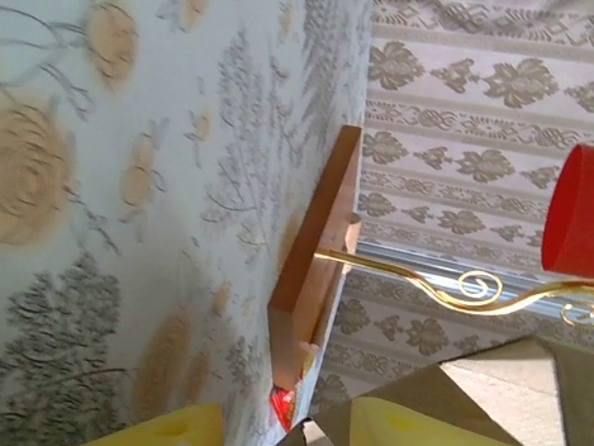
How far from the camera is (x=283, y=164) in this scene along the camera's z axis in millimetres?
285

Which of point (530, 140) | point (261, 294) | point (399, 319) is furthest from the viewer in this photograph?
point (399, 319)

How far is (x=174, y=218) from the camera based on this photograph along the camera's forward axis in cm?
16.4

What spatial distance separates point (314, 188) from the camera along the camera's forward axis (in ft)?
1.291

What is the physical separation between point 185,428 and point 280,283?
0.260 metres

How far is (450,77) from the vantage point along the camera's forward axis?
0.548 meters

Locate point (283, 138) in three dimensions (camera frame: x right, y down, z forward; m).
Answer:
(-0.008, -0.046, 0.273)

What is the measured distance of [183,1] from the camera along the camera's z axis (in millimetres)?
141

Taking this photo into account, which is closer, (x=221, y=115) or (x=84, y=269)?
(x=84, y=269)

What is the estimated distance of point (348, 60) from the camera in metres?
0.420

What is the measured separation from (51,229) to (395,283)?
2.726 feet

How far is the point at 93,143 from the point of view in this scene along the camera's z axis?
0.375 feet

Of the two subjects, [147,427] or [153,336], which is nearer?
[147,427]

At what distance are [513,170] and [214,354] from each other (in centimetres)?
52.7

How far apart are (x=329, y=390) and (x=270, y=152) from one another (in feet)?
2.060

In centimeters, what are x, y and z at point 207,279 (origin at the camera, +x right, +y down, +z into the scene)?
(-3.8, 2.4, 20.7)

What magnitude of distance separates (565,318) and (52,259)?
868 millimetres

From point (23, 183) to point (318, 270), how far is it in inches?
12.08

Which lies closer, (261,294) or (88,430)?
(88,430)

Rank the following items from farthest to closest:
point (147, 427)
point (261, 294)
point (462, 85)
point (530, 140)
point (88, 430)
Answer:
point (530, 140) → point (462, 85) → point (261, 294) → point (88, 430) → point (147, 427)

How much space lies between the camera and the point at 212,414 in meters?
0.084

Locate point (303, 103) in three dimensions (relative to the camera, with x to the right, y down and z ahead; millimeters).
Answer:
(4, -72, 301)

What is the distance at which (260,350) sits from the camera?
1.099ft
